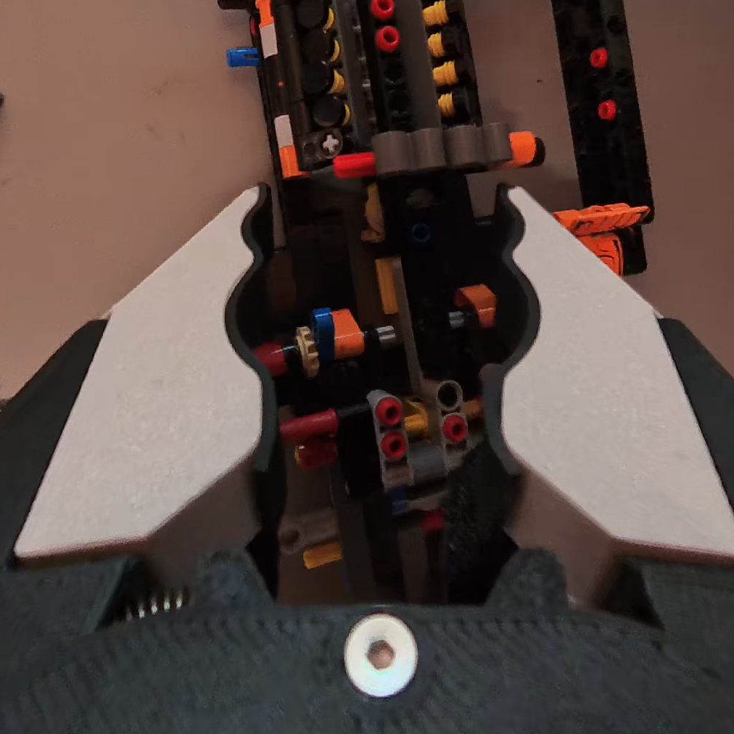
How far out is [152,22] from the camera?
0.147 m

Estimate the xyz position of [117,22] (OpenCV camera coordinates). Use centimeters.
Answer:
(-6.8, -9.4, 14.5)

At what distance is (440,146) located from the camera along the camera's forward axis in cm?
11.8

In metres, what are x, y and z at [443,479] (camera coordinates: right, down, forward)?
(0.018, 0.024, 0.145)

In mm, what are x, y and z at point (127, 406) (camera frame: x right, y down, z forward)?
(-31, 4, 80)

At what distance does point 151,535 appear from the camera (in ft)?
0.222

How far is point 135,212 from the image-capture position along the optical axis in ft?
0.506

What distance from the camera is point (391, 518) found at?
150 millimetres

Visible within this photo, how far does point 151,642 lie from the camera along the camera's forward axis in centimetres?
5.6

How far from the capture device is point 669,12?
18.5 centimetres

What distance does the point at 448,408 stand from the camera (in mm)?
142

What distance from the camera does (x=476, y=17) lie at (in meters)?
0.168
